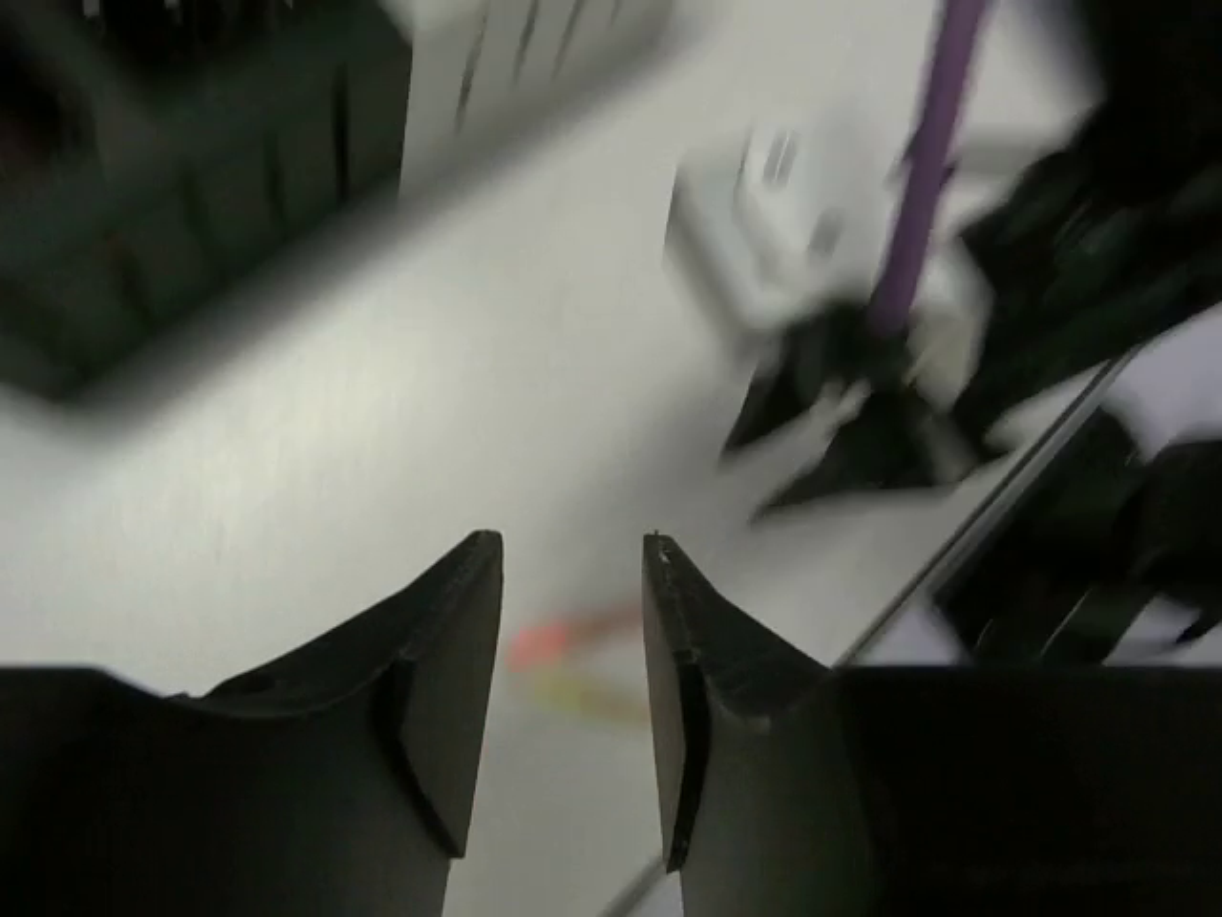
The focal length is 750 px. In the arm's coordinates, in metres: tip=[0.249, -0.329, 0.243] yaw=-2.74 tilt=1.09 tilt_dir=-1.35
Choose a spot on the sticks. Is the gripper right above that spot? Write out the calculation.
Sticks: at (564, 644)
Where the gripper would land: (437, 579)
Error right in the image ≈ 0.064 m
Error up in the image ≈ -0.033 m
Image right, in the arm's axes = (cos(yaw), sin(yaw)) = (cos(-2.74), sin(-2.74)) = (-0.920, -0.391)
Image up, in the arm's axes = (-sin(yaw), cos(yaw)) = (0.391, -0.920)
Move = error right × image right + error up × image up = 0.064 × (-0.920, -0.391) + (-0.033) × (0.391, -0.920) = (-0.072, 0.005) m
Goal = tip + move = (0.249, -0.329) + (-0.072, 0.005) = (0.177, -0.324) m
Length of the move = √((-0.072)² + 0.005²) = 0.072 m
Lined up (within 0.02 m)? 0.072 ≥ 0.02, so no
